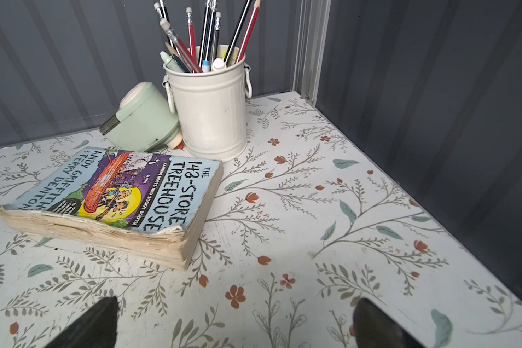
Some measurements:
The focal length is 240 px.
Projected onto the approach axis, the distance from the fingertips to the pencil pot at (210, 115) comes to 22.2 centimetres.
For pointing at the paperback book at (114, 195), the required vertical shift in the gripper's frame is down.
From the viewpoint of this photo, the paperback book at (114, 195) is 25.2 centimetres away.
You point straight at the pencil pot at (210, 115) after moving 3.4 centimetres to the left and 2.1 centimetres up.
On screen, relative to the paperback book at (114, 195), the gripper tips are lower.
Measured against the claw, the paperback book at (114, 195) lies left.
